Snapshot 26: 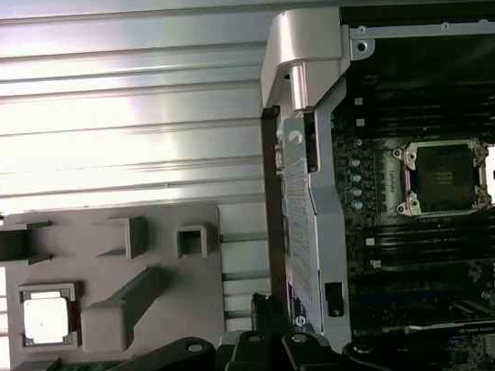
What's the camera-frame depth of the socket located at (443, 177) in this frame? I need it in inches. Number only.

14

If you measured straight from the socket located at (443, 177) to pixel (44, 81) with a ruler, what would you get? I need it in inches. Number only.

16

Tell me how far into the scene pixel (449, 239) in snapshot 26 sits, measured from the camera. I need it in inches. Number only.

14

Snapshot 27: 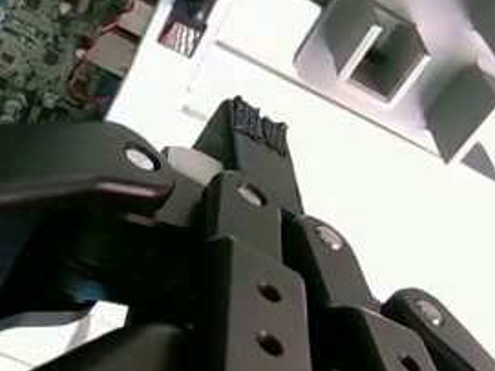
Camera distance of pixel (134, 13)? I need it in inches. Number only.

12

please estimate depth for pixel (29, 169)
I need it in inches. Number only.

4

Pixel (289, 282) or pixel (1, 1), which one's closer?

pixel (289, 282)

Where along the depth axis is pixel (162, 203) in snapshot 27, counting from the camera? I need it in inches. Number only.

5

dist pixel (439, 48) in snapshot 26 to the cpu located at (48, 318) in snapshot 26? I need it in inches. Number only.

16

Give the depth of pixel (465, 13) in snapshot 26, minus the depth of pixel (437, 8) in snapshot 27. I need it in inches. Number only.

-6

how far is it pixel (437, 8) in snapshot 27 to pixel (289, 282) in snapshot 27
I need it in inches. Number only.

11

